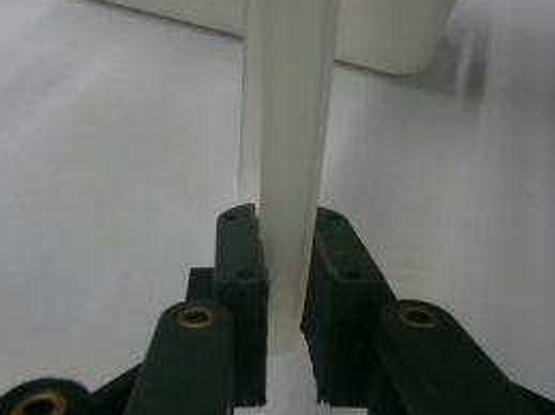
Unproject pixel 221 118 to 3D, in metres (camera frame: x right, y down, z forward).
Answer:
(-0.031, -0.049, 0.255)

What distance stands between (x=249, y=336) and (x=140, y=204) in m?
0.144

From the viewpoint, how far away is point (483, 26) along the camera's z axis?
35.3 centimetres

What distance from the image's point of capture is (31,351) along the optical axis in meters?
0.157

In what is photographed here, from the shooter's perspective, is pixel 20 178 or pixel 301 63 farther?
pixel 20 178

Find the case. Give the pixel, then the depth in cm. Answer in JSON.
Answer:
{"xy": [290, 116], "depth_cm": 7.3}

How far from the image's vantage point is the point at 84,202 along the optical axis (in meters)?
0.205

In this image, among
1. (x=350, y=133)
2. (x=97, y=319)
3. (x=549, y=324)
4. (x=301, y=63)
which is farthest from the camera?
(x=350, y=133)

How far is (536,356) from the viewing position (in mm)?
181

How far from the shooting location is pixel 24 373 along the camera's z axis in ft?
0.500

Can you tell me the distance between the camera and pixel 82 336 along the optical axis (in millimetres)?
164

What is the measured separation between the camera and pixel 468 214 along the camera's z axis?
0.742 ft

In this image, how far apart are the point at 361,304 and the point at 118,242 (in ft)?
0.460

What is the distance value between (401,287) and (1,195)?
18.1cm

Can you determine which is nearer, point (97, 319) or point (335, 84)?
point (97, 319)

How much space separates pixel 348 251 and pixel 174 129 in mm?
177

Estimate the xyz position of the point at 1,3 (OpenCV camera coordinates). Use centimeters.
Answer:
(-19.9, -14.8, 31.7)

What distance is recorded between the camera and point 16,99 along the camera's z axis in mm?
248
